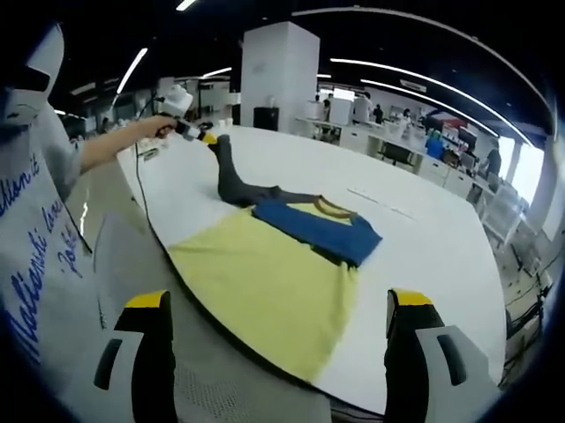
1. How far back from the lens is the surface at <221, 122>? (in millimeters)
1537
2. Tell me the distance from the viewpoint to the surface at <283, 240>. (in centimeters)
41.2
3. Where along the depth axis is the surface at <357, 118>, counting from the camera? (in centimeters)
354.3
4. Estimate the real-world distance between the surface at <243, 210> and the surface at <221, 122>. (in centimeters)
139.7
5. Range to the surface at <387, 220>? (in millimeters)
500
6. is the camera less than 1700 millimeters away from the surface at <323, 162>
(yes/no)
Yes.
